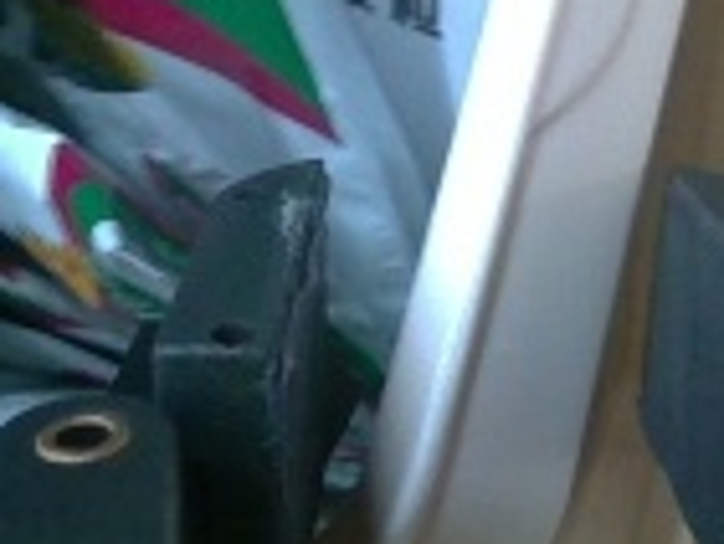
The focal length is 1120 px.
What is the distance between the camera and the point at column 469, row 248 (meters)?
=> Roughly 0.088 meters.
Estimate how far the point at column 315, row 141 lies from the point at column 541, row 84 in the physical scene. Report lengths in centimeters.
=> Roughly 3.7 centimeters.
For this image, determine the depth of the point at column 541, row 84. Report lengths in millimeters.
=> Roughly 89 millimeters.
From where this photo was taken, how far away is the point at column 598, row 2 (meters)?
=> Roughly 0.093 meters.
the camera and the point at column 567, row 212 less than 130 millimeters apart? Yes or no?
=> Yes.
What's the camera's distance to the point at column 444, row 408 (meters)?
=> Roughly 0.086 meters.
